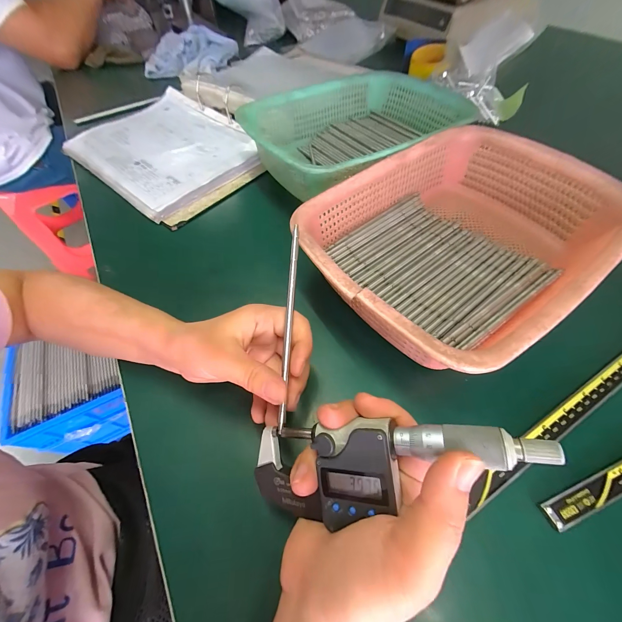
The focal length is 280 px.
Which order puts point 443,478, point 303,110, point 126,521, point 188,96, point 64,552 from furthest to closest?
point 188,96
point 303,110
point 126,521
point 64,552
point 443,478

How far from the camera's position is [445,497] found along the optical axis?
11.2cm

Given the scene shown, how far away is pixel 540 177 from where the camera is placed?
12.25 inches

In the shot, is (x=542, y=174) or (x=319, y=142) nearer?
(x=542, y=174)

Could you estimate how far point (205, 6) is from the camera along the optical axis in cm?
77.5

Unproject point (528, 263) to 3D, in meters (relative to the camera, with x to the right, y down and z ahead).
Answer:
(0.209, -0.045, 0.265)

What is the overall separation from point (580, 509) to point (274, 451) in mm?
213

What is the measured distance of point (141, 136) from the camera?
46.8 cm

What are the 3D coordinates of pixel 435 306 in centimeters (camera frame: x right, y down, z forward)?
(11.2, -0.4, 24.9)

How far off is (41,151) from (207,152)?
698 millimetres

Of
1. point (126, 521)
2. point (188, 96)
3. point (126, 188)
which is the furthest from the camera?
point (188, 96)

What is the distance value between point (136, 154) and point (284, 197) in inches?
10.27

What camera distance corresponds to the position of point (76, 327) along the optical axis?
0.785ft

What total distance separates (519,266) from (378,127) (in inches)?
13.72

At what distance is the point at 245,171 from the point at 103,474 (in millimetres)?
447

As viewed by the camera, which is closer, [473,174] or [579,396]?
[579,396]

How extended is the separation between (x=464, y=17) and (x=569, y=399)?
2.341 feet

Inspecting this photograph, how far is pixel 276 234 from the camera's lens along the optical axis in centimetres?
38.9

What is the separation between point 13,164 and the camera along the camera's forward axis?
0.76 metres

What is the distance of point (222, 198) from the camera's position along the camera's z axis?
0.41 m

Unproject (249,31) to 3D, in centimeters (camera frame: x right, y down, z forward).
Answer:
(-16.4, -74.1, 73.2)

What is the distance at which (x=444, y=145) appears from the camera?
1.097 feet

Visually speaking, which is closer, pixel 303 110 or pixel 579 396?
pixel 579 396
